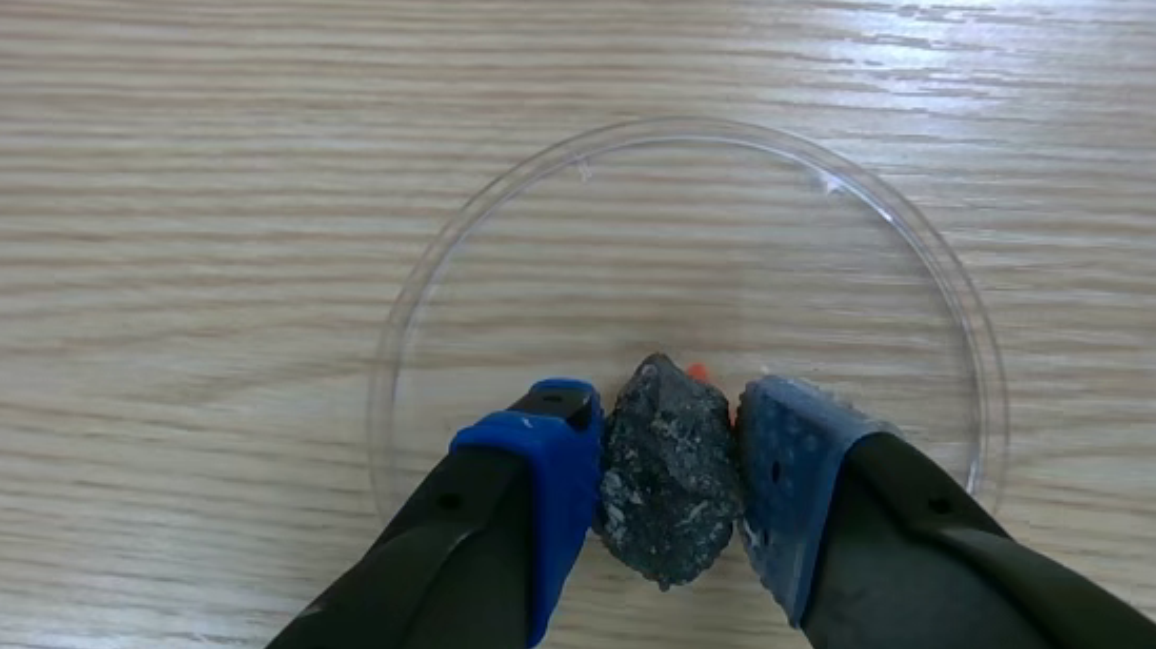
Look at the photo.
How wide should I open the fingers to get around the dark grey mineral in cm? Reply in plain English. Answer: Looks like 2.2 cm.
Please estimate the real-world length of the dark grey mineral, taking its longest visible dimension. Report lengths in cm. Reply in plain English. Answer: About 3.8 cm, I think.
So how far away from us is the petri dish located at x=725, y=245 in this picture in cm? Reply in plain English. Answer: Roughly 12.3 cm.
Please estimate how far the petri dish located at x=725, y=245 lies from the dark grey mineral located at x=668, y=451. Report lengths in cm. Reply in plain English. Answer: roughly 3.3 cm
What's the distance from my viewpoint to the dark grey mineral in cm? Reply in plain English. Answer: Approximately 13.3 cm.
